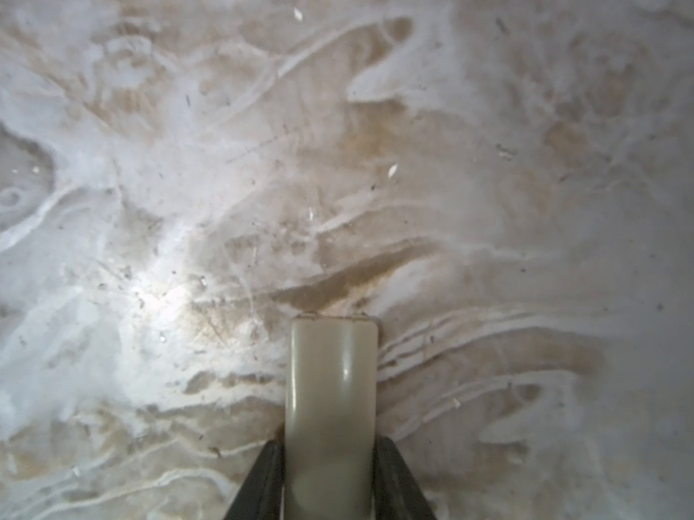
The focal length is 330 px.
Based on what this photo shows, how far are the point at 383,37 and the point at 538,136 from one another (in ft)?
0.143

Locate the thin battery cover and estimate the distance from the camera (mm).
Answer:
(331, 384), 87 mm

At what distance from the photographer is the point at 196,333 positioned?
8.9 cm

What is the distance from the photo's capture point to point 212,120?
0.266 feet

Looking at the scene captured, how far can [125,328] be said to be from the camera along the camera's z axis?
0.088 m

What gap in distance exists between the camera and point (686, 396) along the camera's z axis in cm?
9.7

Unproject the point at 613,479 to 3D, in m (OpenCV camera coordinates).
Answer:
(0.076, 0.059, 0.100)

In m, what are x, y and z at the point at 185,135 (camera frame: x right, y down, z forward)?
(-0.040, -0.029, 0.081)

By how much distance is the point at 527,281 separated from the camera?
0.296 ft

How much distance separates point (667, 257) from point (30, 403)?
177 mm

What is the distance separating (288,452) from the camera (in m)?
0.089

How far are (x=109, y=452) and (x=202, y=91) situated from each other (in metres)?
0.098

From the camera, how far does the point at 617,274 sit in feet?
0.299

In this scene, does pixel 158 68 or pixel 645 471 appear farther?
pixel 645 471

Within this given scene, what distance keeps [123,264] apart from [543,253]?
0.109 m

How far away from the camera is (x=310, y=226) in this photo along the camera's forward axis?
0.282 ft
